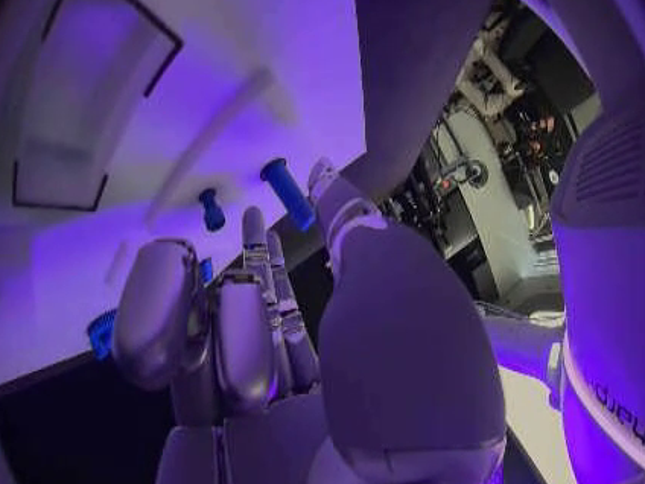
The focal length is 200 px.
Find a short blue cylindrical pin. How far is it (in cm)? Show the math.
Pixel: (276, 172)
Edge pixels: (269, 164), (308, 227)
Span in the image = √((308 - 269)² + (227 - 164)²) = 74 px
Real span ≈ 4.7 cm
Depth = focal length × real span / span in the image = 200 × 4.7 / 74 = 12.7 cm
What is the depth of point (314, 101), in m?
0.115
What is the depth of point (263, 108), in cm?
9.6
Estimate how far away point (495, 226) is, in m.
2.252
